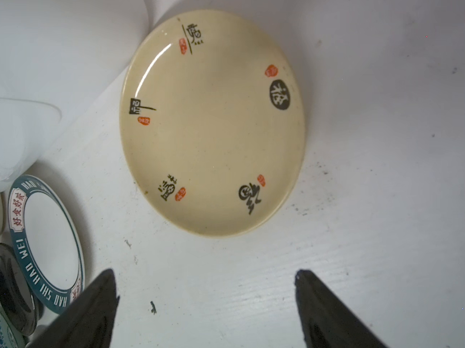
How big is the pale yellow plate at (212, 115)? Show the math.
Actual span: about 14.8 cm
Edges: (192, 11), (231, 234)
Span in the image = sqrt((231 - 192)^2 + (234 - 11)^2) = 226 px
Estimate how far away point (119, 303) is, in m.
0.282
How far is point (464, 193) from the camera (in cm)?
11.9
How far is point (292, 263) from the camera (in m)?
0.169
